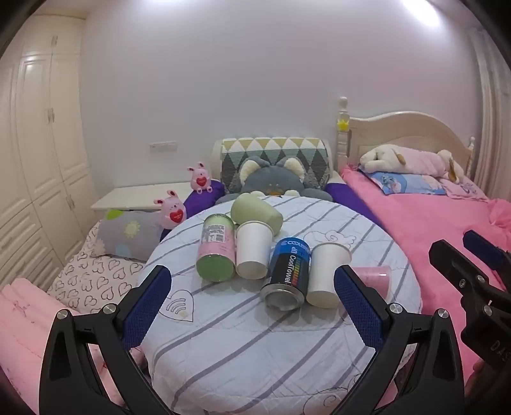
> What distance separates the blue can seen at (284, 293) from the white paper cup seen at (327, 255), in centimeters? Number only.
8.8
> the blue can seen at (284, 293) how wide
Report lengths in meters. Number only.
0.059
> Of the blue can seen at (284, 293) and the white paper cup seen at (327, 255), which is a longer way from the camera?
white paper cup
